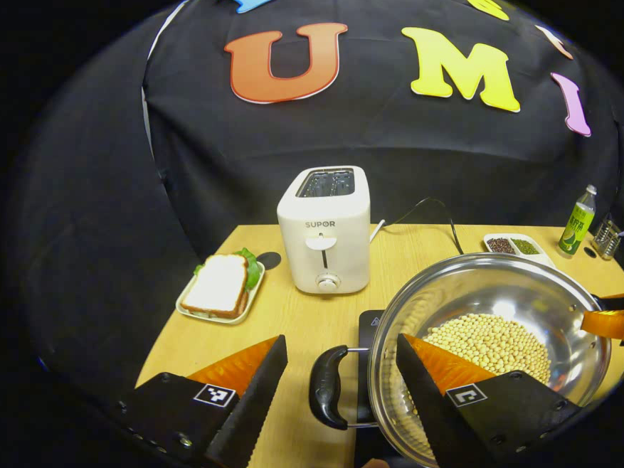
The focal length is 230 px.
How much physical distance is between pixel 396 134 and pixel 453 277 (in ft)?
1.38

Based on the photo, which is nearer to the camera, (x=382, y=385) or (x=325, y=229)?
(x=382, y=385)

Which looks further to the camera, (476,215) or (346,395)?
(476,215)

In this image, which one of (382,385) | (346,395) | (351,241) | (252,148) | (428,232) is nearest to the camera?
(382,385)

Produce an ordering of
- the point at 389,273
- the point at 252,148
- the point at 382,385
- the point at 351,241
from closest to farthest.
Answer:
the point at 382,385 → the point at 351,241 → the point at 389,273 → the point at 252,148

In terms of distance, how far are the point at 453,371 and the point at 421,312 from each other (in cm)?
11.4

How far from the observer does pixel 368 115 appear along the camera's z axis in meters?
0.45

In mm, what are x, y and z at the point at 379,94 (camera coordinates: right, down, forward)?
(138, -367, 415)

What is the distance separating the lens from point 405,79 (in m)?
0.38

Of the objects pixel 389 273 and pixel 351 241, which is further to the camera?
pixel 389 273

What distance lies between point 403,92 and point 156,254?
0.77 meters

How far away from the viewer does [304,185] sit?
13.17 inches

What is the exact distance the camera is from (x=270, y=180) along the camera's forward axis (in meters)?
0.55

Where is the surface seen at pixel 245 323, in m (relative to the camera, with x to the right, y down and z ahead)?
(-0.096, 0.138, 0.284)

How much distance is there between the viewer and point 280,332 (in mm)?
266

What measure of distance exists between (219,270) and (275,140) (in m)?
0.36

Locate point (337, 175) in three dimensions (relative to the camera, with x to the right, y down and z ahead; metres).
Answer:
(0.041, -0.113, 0.373)

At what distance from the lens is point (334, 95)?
42.8cm

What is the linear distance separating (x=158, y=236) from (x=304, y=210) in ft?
1.63

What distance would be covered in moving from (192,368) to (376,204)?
547 mm

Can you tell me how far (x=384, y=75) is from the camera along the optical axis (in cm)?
38.5

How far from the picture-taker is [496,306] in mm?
180

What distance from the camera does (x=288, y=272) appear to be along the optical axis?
38.3 cm
